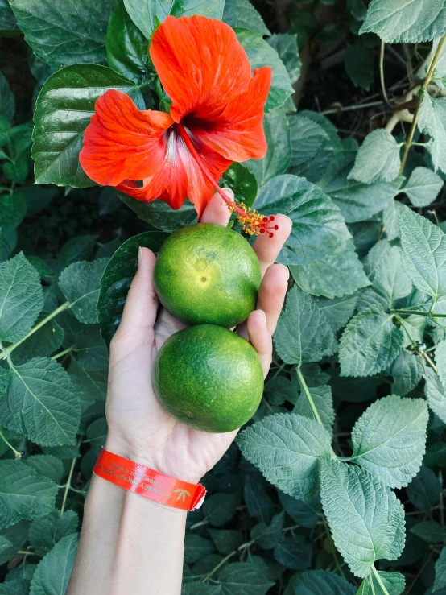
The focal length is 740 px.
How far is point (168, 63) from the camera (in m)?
0.355
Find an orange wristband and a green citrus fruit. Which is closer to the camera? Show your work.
Orange wristband: at (149, 482), depth: about 44.2 cm
Green citrus fruit: at (208, 378), depth: about 39.6 cm
Compare the depths: 39.6 < 44.2
Closer: green citrus fruit
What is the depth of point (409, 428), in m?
0.454
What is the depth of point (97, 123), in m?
0.359
